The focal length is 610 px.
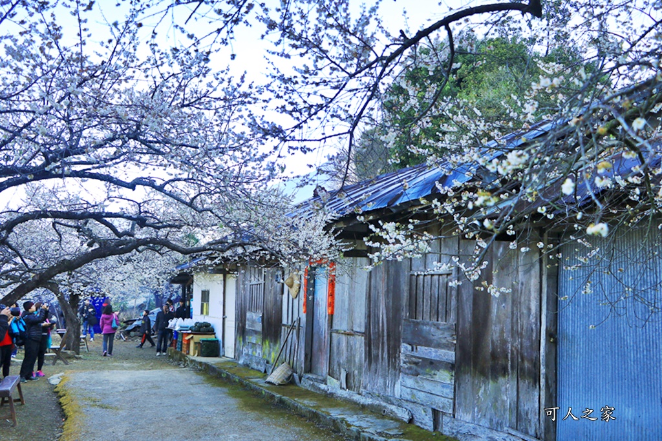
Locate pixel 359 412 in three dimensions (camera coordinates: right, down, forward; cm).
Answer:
(44, 300, 947)

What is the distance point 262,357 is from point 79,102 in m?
9.59

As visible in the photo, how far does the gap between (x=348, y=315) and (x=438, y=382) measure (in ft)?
9.76

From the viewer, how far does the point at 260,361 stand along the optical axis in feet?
49.9

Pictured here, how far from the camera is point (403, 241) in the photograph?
5.95 m

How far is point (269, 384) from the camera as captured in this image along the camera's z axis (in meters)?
12.6

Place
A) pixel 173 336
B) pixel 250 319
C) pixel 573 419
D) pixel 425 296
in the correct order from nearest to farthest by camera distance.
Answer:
pixel 573 419, pixel 425 296, pixel 250 319, pixel 173 336

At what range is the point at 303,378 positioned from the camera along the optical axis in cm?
1230

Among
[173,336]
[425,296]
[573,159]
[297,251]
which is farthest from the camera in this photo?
[173,336]

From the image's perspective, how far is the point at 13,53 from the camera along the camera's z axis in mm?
6238

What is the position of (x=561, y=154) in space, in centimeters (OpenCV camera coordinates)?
(162, -46, 427)

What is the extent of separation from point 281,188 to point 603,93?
6939mm

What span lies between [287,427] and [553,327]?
4624 mm

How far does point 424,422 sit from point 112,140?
558 centimetres

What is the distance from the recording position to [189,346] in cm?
1900

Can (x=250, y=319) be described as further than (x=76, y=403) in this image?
Yes

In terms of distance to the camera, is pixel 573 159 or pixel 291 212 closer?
pixel 573 159

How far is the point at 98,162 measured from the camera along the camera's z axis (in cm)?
782

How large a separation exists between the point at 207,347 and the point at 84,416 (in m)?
8.60

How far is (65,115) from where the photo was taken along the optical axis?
23.7 feet

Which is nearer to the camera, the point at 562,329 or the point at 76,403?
the point at 562,329

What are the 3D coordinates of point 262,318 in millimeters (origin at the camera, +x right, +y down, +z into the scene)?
(-1738, 2504, 15477)

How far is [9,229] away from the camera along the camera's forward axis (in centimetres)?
842
